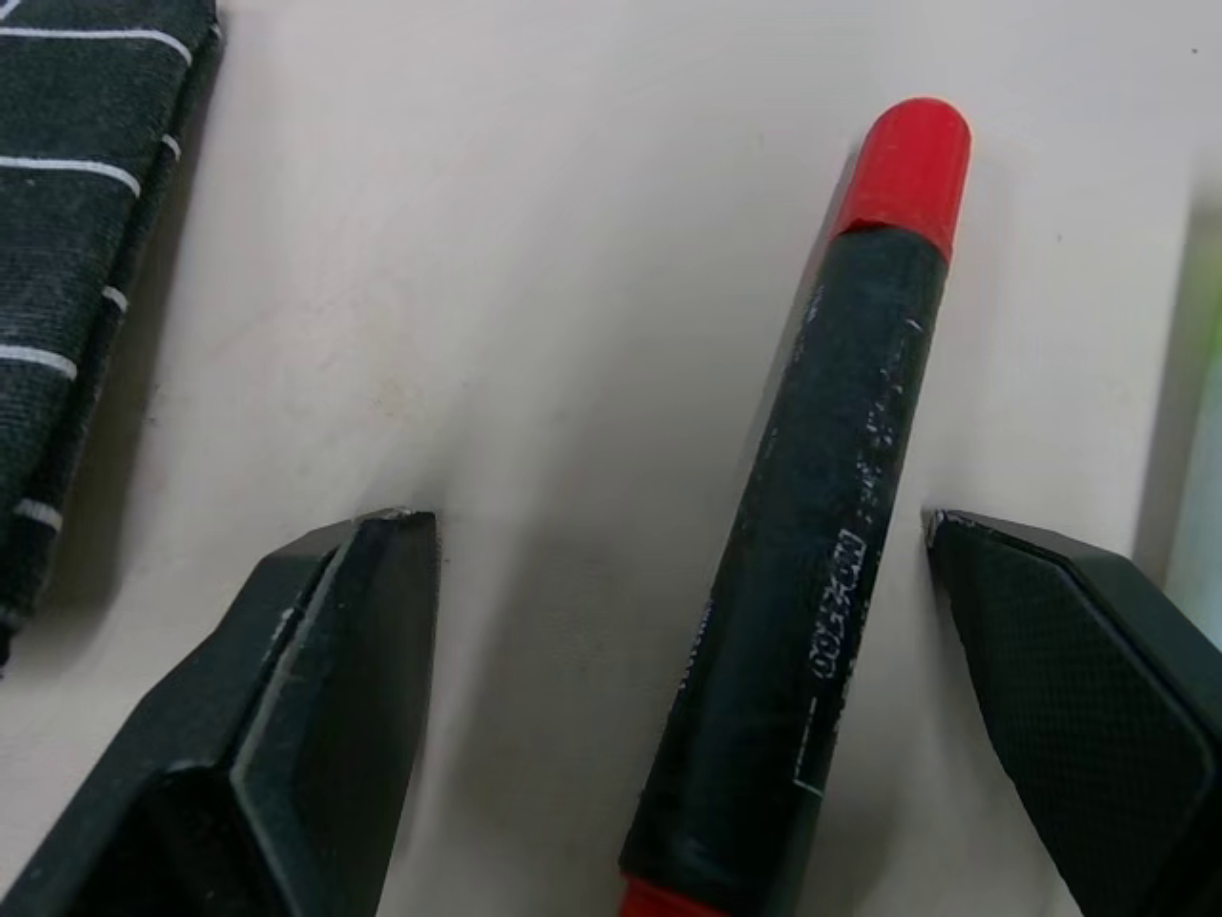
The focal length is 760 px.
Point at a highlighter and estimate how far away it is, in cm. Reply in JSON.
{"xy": [1211, 440], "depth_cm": 10.4}
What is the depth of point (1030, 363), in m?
0.111
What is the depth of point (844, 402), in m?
0.093
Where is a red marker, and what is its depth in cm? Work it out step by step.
Position in the image: (841, 480)
Edges: (741, 499), (887, 535)
Apparent size = √((887 − 741)² + (535 − 499)²) = 150 px
True size ≈ 1.8 cm
Depth = focal length × true size ÷ apparent size = 760 × 1.8 ÷ 150 = 9.1 cm
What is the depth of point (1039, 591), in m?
0.075
